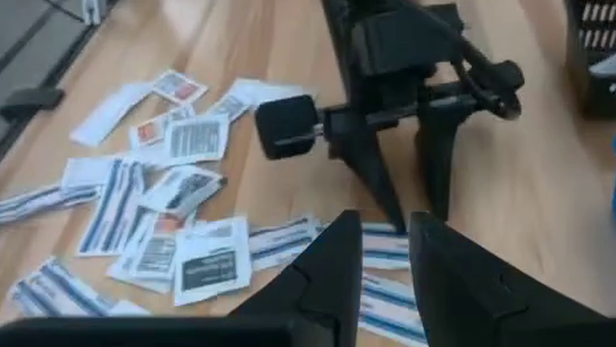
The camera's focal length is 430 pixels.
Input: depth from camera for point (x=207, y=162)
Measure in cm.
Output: I'd estimate 36.5 cm.
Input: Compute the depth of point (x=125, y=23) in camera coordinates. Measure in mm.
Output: 535 mm from the camera.
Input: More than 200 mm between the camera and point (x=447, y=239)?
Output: Nope
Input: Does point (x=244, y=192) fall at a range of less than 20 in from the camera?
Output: Yep
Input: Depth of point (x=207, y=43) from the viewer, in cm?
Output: The camera is 47.9 cm from point (x=207, y=43).
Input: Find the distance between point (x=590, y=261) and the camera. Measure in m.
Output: Somewhere near 0.257 m.
